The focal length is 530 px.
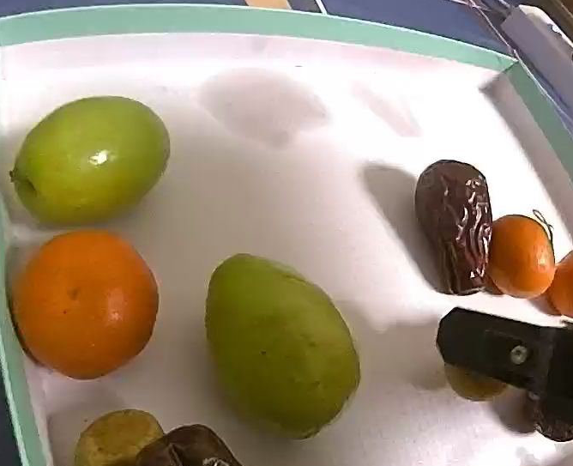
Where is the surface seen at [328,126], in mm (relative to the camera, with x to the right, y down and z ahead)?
(20, -48, 234)

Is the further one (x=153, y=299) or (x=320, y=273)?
(x=320, y=273)

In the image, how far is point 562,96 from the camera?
389mm

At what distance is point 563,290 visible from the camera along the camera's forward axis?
0.218 meters

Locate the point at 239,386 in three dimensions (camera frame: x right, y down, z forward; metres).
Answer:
(-0.012, 0.039, 0.131)

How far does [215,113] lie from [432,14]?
0.232 meters

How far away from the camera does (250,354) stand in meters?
0.129

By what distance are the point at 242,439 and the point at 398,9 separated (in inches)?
11.95

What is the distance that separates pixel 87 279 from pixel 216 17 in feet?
0.466

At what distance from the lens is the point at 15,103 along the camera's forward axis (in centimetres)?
18.1

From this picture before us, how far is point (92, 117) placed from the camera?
0.145 meters

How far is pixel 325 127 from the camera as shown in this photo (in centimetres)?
23.2

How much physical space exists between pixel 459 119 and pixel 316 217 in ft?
0.439

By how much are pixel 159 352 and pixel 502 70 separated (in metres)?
0.275

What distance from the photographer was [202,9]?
0.686 feet

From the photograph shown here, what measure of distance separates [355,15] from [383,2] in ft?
0.152

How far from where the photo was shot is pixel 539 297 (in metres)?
0.231

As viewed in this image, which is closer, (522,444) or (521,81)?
(522,444)

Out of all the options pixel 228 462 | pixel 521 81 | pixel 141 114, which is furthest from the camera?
pixel 521 81

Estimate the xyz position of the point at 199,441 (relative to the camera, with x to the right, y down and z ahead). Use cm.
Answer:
(-1.9, 4.6, 10.9)

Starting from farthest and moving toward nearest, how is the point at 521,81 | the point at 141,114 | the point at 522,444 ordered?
the point at 521,81
the point at 522,444
the point at 141,114

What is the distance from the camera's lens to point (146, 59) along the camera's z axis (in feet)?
0.699

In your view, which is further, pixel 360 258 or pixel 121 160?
pixel 360 258
